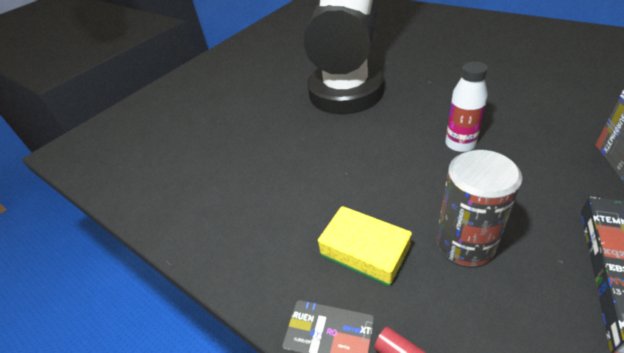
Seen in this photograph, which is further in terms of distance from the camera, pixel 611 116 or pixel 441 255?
pixel 611 116

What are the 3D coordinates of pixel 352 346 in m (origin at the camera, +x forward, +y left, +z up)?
(0.383, -0.040, -0.171)

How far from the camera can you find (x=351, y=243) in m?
0.433

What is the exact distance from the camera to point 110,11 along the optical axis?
4.355 ft

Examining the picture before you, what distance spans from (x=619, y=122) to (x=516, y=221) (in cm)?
19.4

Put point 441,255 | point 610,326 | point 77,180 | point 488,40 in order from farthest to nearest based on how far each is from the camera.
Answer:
1. point 488,40
2. point 77,180
3. point 441,255
4. point 610,326

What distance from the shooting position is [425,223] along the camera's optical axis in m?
0.481

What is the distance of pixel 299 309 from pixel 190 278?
0.143 m

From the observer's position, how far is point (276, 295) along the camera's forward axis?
1.425 feet

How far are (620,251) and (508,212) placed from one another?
13.3 cm

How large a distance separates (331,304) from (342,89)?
385 mm

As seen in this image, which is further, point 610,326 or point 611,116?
point 611,116

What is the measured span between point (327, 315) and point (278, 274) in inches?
3.11

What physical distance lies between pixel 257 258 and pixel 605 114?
56.9 cm

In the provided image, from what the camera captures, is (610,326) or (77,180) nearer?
(610,326)

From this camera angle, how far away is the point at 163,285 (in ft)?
3.927

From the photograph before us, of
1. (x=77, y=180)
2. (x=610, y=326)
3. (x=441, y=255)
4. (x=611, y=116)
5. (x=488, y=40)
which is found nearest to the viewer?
(x=610, y=326)

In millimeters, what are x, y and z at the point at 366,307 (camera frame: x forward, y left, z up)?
(410, -59, -142)

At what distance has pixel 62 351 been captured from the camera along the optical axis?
3.548 feet

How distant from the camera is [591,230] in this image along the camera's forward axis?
426mm

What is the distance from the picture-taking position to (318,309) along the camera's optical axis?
414 millimetres

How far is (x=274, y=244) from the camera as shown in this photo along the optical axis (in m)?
0.486

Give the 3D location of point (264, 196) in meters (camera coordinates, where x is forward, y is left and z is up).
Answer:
(0.549, 0.069, -0.029)
